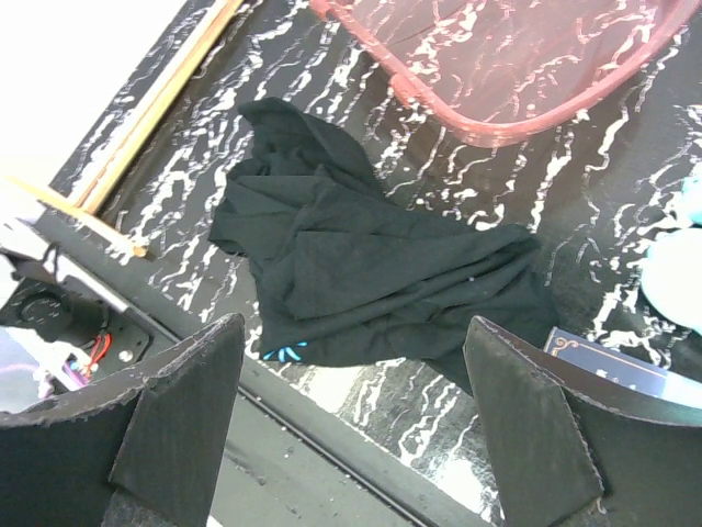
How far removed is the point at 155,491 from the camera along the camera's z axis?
8.5cm

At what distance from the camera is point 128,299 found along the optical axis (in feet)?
1.947

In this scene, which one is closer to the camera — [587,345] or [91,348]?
[587,345]

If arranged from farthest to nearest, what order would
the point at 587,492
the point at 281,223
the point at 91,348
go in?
the point at 91,348, the point at 281,223, the point at 587,492

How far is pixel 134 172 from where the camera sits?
0.668 m

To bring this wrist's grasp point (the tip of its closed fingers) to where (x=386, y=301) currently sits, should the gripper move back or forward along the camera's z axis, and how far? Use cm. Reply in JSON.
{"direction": "forward", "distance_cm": 27.1}

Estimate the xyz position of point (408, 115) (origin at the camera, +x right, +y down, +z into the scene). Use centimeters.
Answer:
(6.9, -19.6, 55.3)

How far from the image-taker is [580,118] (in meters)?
0.485

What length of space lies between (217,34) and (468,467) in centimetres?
73.7

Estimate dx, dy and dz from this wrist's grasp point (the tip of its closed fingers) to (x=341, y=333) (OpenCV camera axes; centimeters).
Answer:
(-1.2, 4.8, 29.5)

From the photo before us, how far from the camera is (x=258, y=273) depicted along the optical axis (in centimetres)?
49.0

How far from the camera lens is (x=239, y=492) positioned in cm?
45.3

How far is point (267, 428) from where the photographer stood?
470 mm

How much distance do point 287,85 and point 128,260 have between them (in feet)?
1.131

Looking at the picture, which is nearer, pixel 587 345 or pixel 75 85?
pixel 587 345

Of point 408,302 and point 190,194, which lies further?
point 190,194

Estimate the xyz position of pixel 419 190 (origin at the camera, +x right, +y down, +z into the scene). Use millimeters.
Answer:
(77, -93, 513)

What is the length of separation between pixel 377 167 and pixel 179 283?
0.303m

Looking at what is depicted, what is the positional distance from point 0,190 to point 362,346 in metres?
0.674

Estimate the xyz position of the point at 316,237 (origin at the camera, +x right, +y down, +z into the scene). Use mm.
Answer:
(-39, -31, 436)

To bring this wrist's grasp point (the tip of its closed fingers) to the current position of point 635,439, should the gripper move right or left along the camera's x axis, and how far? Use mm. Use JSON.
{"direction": "right", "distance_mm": 40}

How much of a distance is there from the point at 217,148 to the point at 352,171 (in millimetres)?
254

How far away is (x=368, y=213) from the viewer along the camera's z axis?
0.435 meters

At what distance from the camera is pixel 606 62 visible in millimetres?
498

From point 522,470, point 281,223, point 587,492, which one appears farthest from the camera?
point 281,223

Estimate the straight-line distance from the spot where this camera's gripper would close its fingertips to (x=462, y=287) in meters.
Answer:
0.274

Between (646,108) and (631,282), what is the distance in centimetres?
20.4
